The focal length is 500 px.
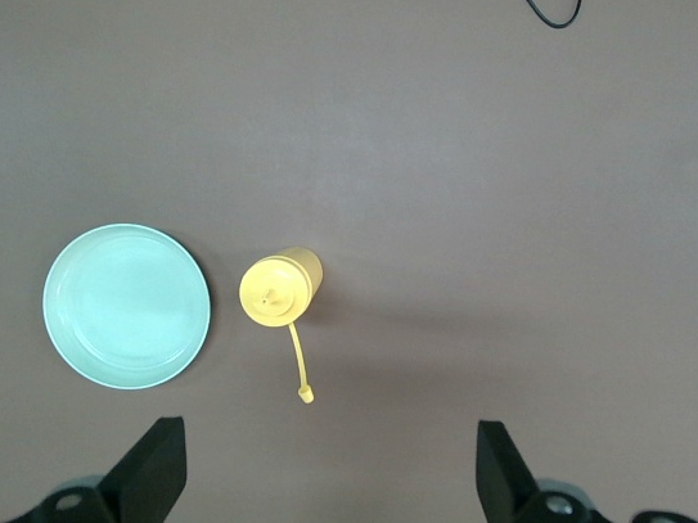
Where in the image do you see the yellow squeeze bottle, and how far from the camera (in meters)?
[280,287], 0.445 meters

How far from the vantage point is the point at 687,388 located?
23.92 inches

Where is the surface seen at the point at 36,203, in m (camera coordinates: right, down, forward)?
(-0.381, -0.071, 0.616)

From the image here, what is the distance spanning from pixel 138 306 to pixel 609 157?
0.601m

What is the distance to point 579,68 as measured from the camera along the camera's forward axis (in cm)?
57.7

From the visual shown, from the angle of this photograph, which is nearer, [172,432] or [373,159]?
[172,432]

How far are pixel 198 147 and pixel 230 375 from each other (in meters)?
0.283

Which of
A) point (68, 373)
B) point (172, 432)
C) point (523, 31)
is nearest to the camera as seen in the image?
point (172, 432)

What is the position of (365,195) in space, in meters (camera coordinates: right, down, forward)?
(0.021, -0.079, 0.600)

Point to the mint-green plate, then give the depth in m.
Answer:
(127,303), 0.615 m

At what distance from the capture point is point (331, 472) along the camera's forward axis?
63.3cm

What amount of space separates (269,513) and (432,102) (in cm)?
55.3

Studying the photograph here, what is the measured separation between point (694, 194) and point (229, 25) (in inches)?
23.58

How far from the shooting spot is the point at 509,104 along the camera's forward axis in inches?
23.00

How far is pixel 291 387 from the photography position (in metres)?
0.625

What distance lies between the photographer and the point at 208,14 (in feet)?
1.928

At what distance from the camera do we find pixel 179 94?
598 mm

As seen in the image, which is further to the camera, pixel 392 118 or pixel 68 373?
pixel 68 373

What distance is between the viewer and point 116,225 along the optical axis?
588mm
